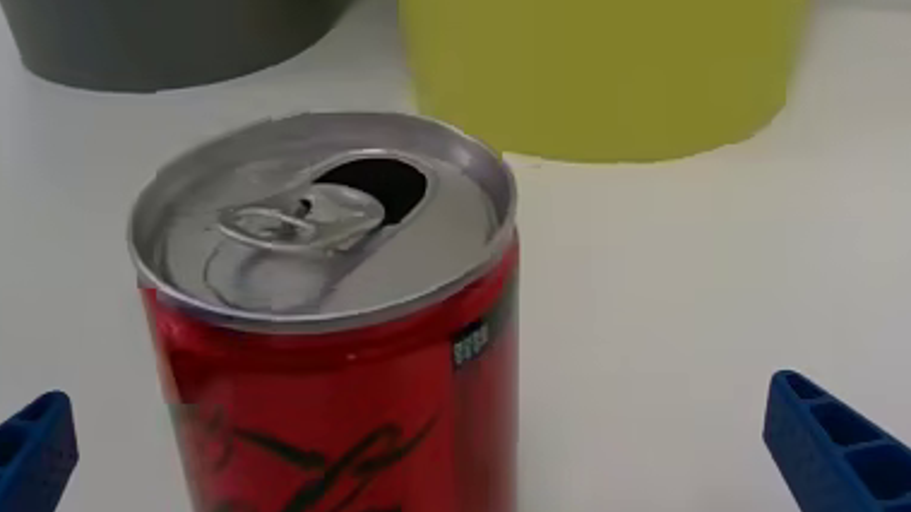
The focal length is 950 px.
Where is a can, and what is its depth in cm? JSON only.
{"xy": [337, 450], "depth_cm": 11.4}
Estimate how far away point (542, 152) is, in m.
0.342
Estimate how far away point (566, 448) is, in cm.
22.2
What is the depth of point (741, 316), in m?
0.261
